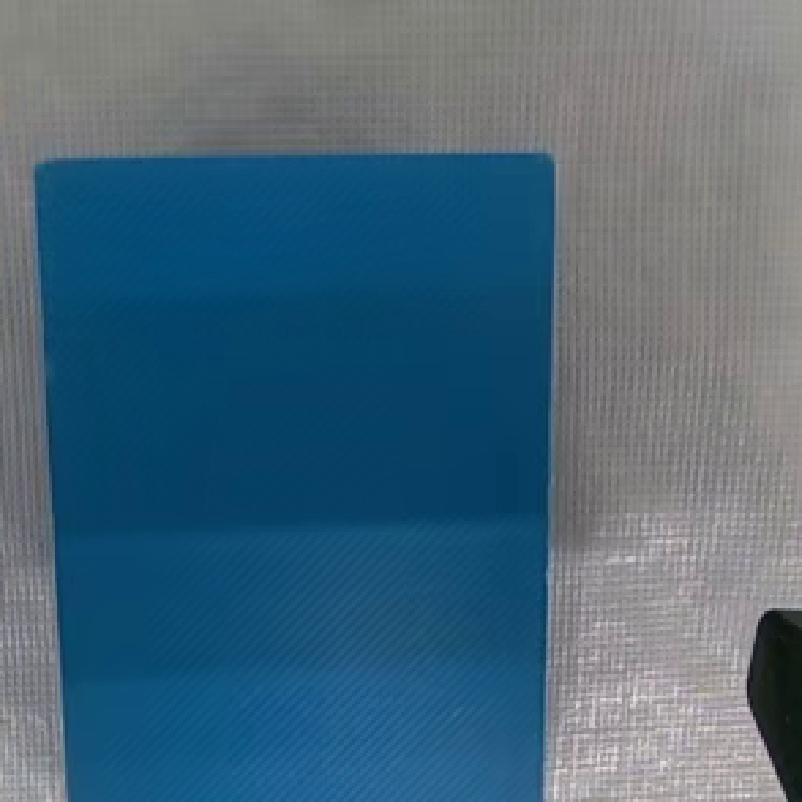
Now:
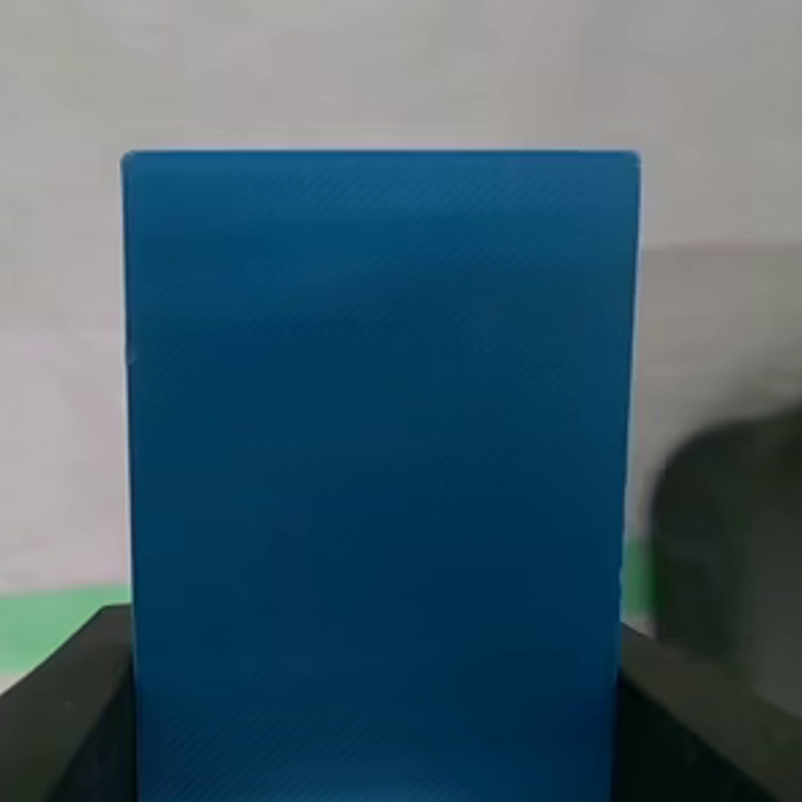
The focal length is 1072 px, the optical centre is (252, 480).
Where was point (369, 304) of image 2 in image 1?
moved
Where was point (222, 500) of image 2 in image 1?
moved
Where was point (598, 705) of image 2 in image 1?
on the gripper
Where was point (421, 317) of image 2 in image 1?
moved
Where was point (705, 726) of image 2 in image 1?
on the gripper
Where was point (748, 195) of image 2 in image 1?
out of view
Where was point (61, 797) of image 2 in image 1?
on the gripper
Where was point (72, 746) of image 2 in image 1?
on the gripper
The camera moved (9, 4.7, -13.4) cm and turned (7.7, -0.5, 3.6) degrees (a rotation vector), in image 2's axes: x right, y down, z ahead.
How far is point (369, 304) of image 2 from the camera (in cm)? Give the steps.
Match in image 1: it moved, so can't triangulate
Depth ≈ 8.3 cm
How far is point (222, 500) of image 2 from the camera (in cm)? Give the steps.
Match in image 1: it moved, so can't triangulate
Depth ≈ 8.6 cm
